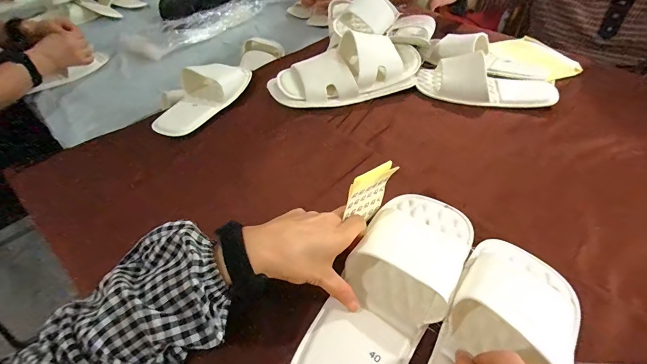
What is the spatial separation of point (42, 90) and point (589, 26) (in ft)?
4.410

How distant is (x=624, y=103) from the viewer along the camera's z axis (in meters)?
0.605

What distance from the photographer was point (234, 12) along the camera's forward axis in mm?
1009

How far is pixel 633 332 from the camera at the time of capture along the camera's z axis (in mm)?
337

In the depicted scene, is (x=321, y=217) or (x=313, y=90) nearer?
(x=321, y=217)

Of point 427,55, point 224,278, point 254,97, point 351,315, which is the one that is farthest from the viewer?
point 427,55

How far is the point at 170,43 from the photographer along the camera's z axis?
86.6 cm

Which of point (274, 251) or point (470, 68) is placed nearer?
point (274, 251)

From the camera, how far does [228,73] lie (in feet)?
1.896

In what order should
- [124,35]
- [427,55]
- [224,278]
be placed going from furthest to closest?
[124,35] > [427,55] > [224,278]

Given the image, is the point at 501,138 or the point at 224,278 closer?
the point at 224,278

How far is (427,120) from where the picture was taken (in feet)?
1.838

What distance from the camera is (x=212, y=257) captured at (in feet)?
0.882

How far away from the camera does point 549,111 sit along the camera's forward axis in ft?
1.930

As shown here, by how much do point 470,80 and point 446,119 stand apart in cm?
8.5

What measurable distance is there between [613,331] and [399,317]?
0.220m

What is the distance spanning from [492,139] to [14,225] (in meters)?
1.135

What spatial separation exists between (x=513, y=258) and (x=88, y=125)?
83.2 centimetres

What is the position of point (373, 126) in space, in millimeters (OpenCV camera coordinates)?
(84, -94, 540)

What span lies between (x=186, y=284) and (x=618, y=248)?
49.7 cm

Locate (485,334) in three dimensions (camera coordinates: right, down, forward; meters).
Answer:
(0.157, 0.149, 0.319)

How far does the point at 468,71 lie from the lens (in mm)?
578

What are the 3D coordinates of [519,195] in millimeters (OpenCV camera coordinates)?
(282, 20, 471)
